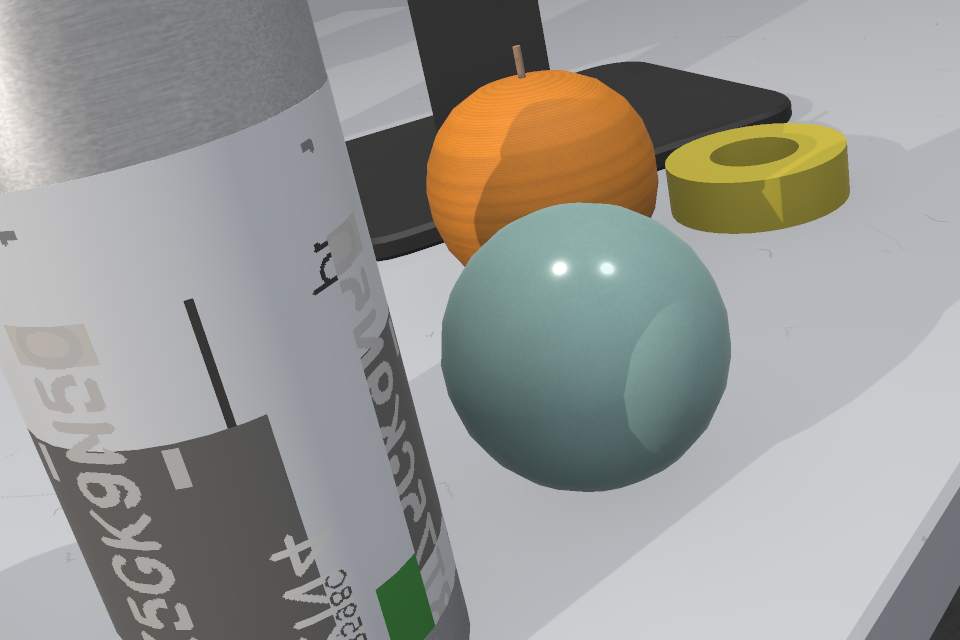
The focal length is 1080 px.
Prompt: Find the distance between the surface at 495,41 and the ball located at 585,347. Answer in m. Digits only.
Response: 0.319

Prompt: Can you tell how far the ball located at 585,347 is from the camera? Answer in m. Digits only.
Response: 0.218

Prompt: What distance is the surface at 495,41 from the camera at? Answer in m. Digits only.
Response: 0.507

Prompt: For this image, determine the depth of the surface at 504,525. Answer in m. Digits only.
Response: 0.252

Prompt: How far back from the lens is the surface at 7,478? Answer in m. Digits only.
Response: 0.324

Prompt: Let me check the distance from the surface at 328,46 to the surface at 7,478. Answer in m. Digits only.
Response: 0.676

